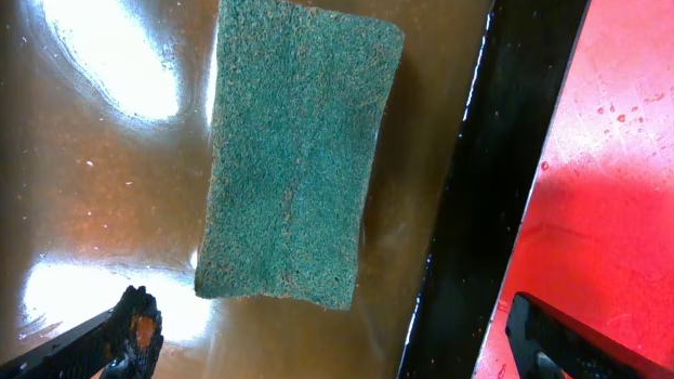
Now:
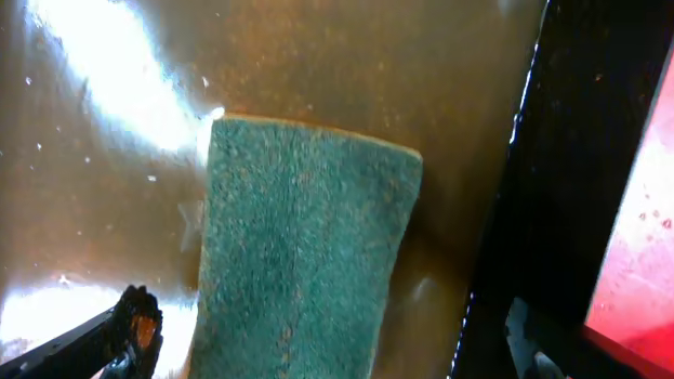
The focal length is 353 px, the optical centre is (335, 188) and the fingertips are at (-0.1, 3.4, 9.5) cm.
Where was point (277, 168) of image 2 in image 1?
[278, 38]
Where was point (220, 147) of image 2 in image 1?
[229, 13]
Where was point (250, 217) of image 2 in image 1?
[256, 81]
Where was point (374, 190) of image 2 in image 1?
[363, 56]
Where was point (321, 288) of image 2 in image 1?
[318, 152]
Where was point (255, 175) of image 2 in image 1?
[260, 43]
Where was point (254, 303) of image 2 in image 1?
[260, 162]
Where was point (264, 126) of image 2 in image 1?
out of view
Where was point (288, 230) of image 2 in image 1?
[288, 99]
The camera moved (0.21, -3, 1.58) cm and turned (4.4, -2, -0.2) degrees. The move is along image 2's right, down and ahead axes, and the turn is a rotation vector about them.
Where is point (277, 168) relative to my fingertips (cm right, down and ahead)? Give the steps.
Same point in image 1: (278, 38)
Lens distortion: small
Without the rotation = (278, 38) rotated by (-4.4, 2, 0.2) degrees = (292, 70)
Parallax in y = 70 - 168 = -98 px
Pixels from centre = 70 - 188 = -118 px
Depth = (focal length * move down - pixels from centre * move ahead) / parallax = (353 * (-3) - (-118) * 1.58) / (-98) = (-1059 - (-186.44)) / (-98) = -872.56 / (-98) = 8.9 cm
Right of the camera = (x - centre x) * depth / focal length = (277 - 335) * 8.9 / 353 = -1.5 cm
Down from the camera = (y - centre y) * depth / focal length = (168 - 188) * 8.9 / 353 = -0.5 cm
Offset = (right, down, depth) - fingertips = (-1.5, -0.5, 8.9) - (-0.1, 3.4, 9.5) = (-1.4, -3.9, -0.6) cm
If I closed now, would that point be between the fingertips? no
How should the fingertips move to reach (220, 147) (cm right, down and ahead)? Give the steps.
Same point in image 1: (229, 13)
Lens distortion: small
Without the rotation = (229, 13) rotated by (-4.4, 2, 0.2) degrees = (246, 47)
Parallax in y = 47 - 147 = -100 px
Pixels from centre = 47 - 188 = -141 px
Depth = (focal length * move down - pixels from centre * move ahead) / parallax = (353 * (-3) - (-141) * 1.58) / (-100) = (-1059 - (-222.78)) / (-100) = -836.22 / (-100) = 8.4 cm
Right of the camera = (x - centre x) * depth / focal length = (220 - 335) * 8.4 / 353 = -2.7 cm
Down from the camera = (y - centre y) * depth / focal length = (147 - 188) * 8.4 / 353 = -1.0 cm
Offset = (right, down, depth) - fingertips = (-2.7, -1.0, 8.4) - (-0.1, 3.4, 9.5) = (-2.6, -4.4, -1.1) cm
If I closed now, would that point be between the fingertips? no
